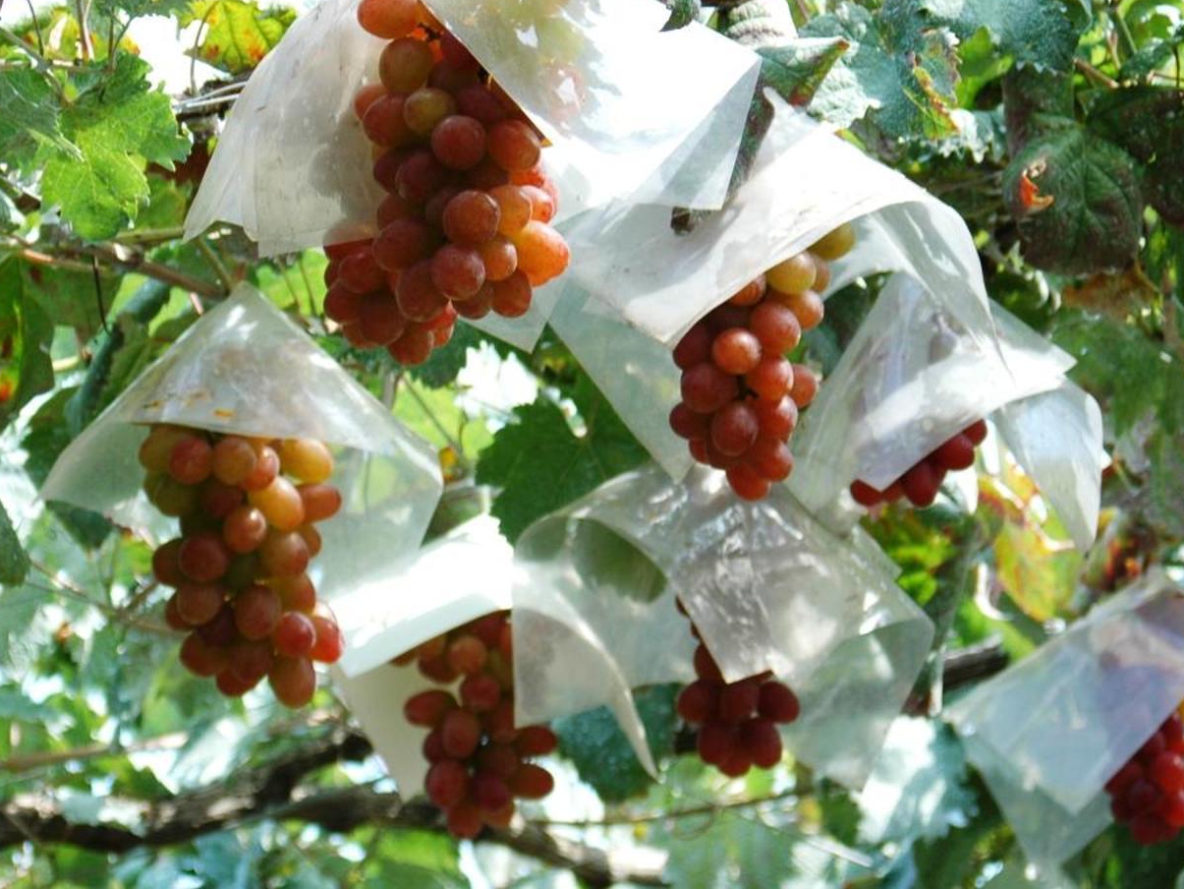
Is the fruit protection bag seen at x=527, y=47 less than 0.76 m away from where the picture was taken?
No.

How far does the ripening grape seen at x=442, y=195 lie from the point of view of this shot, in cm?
149.7 cm.

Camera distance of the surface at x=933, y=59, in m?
1.889 m.

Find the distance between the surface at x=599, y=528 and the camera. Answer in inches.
79.0 in.

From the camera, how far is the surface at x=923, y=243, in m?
1.699 m.

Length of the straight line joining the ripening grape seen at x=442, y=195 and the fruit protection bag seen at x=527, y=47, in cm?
8.4 cm.

